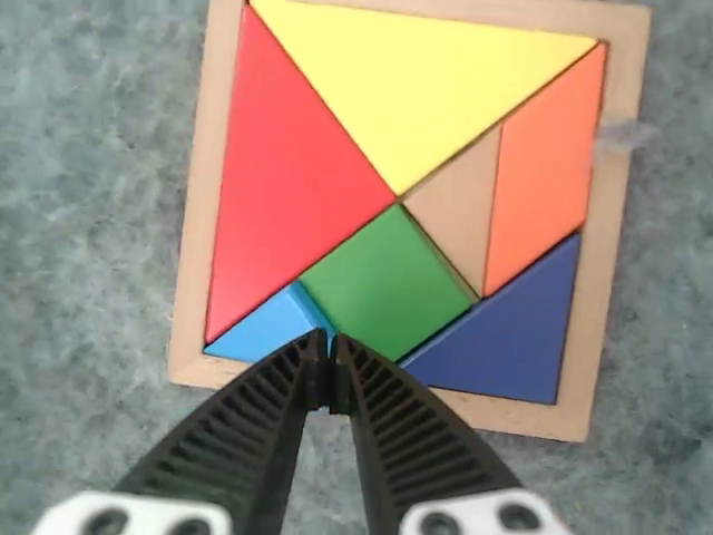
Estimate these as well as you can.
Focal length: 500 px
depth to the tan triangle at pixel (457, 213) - 0.151 metres
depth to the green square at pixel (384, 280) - 0.152 metres
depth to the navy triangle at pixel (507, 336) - 0.151 metres
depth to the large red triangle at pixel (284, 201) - 0.154 metres
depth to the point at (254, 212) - 0.155 metres
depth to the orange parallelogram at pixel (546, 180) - 0.149 metres
